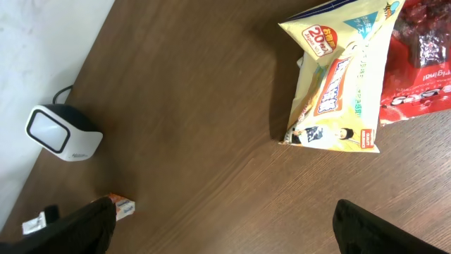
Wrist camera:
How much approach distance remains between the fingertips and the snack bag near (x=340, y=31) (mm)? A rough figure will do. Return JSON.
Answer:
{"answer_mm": 190}
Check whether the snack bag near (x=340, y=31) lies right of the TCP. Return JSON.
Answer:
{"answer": true}
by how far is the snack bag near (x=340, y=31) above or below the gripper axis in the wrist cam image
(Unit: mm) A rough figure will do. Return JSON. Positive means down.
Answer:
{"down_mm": -63}
